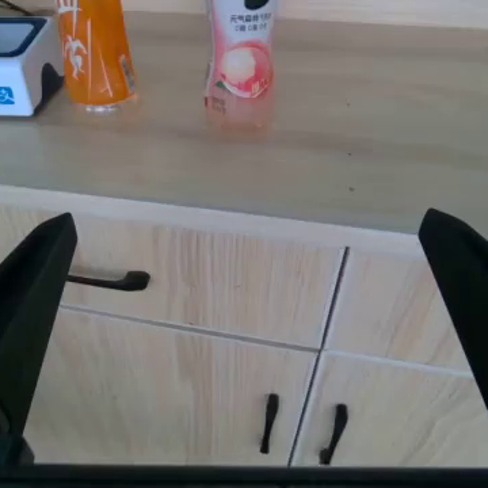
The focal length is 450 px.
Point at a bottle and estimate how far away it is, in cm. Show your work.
Pixel: (240, 75)
Opposite edges: (208, 62), (271, 64)
Apparent size = √((271 − 208)² + (64 − 62)²) = 63 px
True size ≈ 5.3 cm
Depth = focal length × true size ÷ apparent size = 450 × 5.3 ÷ 63 = 37.9 cm
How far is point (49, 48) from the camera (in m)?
0.47
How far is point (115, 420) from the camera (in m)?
0.69
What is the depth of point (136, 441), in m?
0.73
